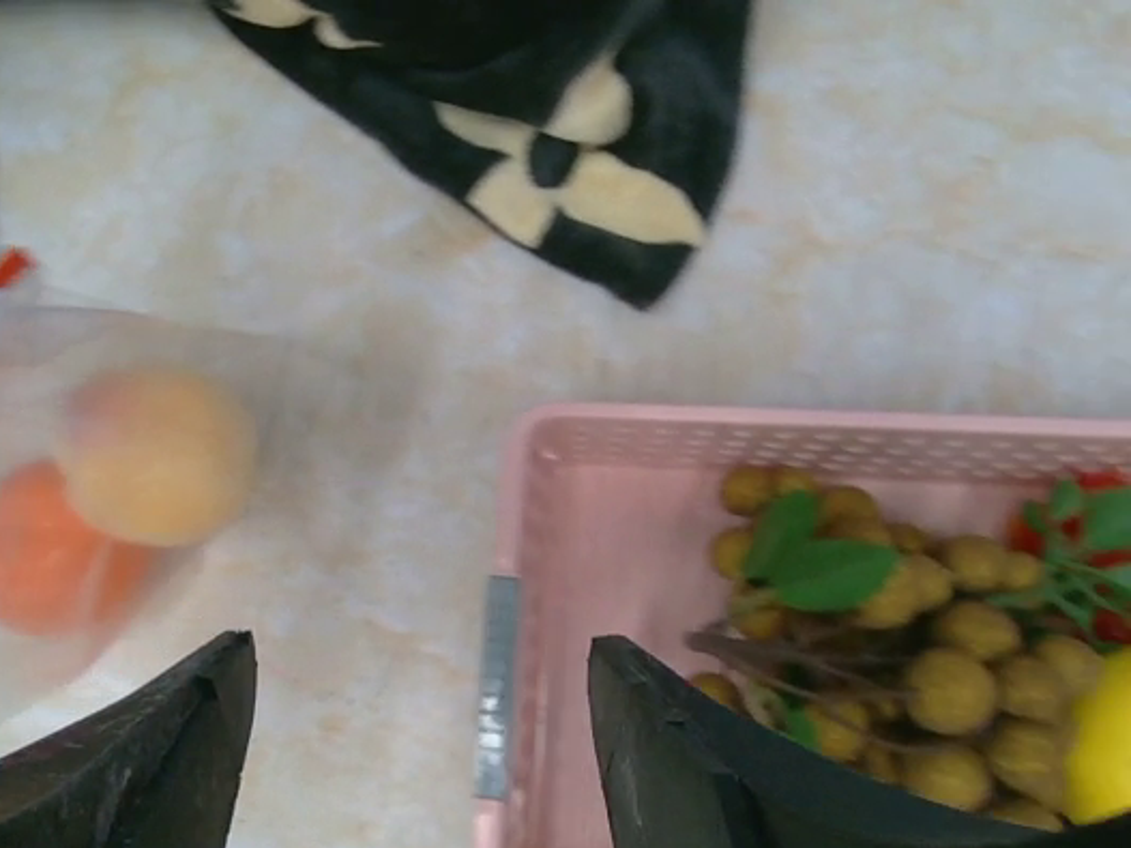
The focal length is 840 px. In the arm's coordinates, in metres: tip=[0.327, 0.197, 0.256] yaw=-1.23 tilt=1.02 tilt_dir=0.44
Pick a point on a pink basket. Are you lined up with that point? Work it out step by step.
Pink basket: pixel (612, 514)
Going straight down, the gripper lands at: (498, 637)
Gap right in the image ≈ 0.046 m
Gap up in the image ≈ 0.056 m
Image right, in the arm's axes = (cos(yaw), sin(yaw)) = (cos(-1.23), sin(-1.23)) = (0.334, -0.942)
Image up, in the arm's axes = (-sin(yaw), cos(yaw)) = (0.942, 0.334)
Move = gap right · image right + gap up · image up = 0.046 · (0.334, -0.942) + 0.056 · (0.942, 0.334) = (0.068, -0.025) m
Goal = tip + move = (0.327, 0.197) + (0.068, -0.025) = (0.395, 0.172) m
Distance to move = √(0.068² + (-0.025)²) = 0.072 m
Lined up (within 0.02 m)? 0.072 ≥ 0.02, so no
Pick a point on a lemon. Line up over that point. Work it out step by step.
Lemon: pixel (1099, 756)
Going straight down, the gripper lands at: (498, 637)
Gap right in the image ≈ 0.203 m
Gap up in the image ≈ -0.040 m
Image right, in the arm's axes = (cos(yaw), sin(yaw)) = (cos(-1.23), sin(-1.23)) = (0.334, -0.942)
Image up, in the arm's axes = (-sin(yaw), cos(yaw)) = (0.942, 0.334)
Move = gap right · image right + gap up · image up = 0.203 · (0.334, -0.942) + (-0.040) · (0.942, 0.334) = (0.030, -0.205) m
Goal = tip + move = (0.327, 0.197) + (0.030, -0.205) = (0.357, -0.008) m
Distance to move = √(0.030² + (-0.205)²) = 0.207 m
Lined up already (within 0.02 m)? 0.207 ≥ 0.02, so no
